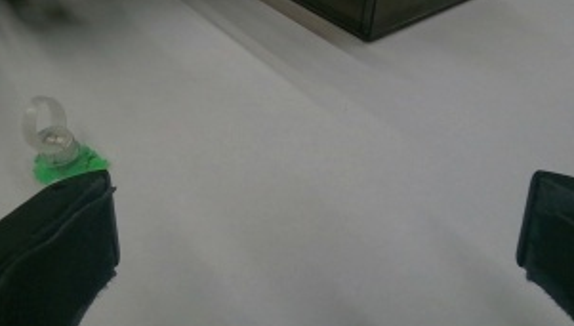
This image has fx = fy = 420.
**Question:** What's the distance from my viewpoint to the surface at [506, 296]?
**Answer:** Estimated at 13.4 cm.

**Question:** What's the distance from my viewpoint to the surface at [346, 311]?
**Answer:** Estimated at 12.8 cm.

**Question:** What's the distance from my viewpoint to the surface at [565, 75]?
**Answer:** Estimated at 23.0 cm.

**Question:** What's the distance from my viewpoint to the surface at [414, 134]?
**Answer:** Estimated at 18.9 cm.

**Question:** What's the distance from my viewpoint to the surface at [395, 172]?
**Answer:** Estimated at 17.1 cm.

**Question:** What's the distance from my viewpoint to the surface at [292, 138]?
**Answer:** Estimated at 18.4 cm.

